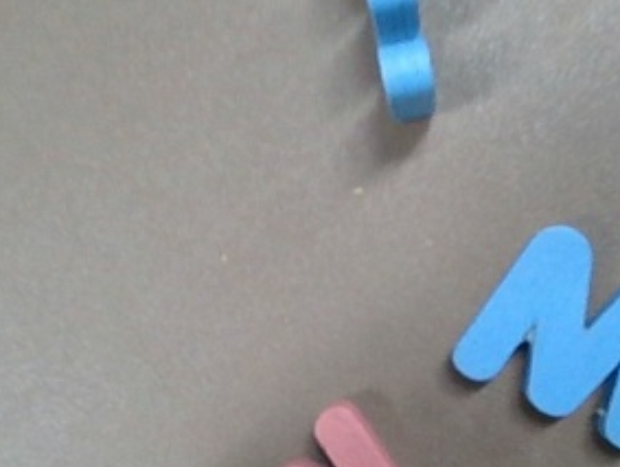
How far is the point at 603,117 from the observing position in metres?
0.154

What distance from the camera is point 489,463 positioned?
0.501 ft

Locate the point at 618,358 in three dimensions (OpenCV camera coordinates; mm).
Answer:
(54, 22, 144)

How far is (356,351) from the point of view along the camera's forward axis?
157 mm

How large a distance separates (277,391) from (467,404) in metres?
0.036

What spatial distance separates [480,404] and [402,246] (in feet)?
0.107

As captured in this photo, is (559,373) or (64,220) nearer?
(559,373)

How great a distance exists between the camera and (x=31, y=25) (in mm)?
168

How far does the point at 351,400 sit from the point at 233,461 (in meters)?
0.025

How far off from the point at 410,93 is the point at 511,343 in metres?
0.046

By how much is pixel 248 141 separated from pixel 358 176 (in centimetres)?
2.1

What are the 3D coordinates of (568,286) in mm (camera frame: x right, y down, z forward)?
(45, 9, 146)

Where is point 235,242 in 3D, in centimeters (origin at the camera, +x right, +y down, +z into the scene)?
(-1.4, 0.2, 16.1)

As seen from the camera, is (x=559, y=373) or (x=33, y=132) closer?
(x=559, y=373)

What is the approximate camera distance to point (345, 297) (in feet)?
0.518

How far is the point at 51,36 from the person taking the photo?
0.168m

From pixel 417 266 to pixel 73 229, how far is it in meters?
0.065

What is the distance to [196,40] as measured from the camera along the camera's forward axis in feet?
0.539

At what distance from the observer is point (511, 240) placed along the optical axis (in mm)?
155

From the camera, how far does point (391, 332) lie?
0.157 m
